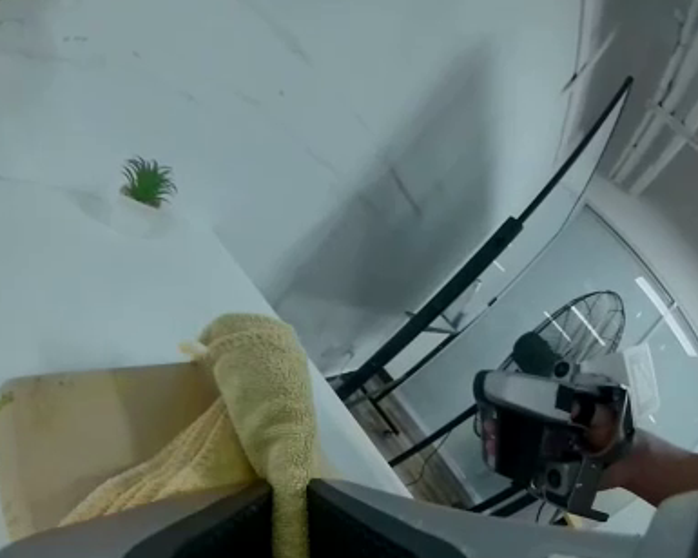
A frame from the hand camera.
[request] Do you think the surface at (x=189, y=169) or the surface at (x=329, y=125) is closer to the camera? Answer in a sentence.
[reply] Of the surface at (x=189, y=169) and the surface at (x=329, y=125), the camera is closer to the surface at (x=189, y=169).
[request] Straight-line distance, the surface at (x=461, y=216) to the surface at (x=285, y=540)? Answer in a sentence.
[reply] The surface at (x=461, y=216) and the surface at (x=285, y=540) are 135.5 cm apart.
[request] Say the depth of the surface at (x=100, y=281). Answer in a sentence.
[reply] The camera sees the surface at (x=100, y=281) at a depth of 18.4 cm.
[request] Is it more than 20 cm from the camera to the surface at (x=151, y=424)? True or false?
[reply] false
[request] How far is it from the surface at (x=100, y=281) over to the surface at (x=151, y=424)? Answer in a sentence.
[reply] The straight-line distance between the surface at (x=100, y=281) and the surface at (x=151, y=424) is 17.7 cm.
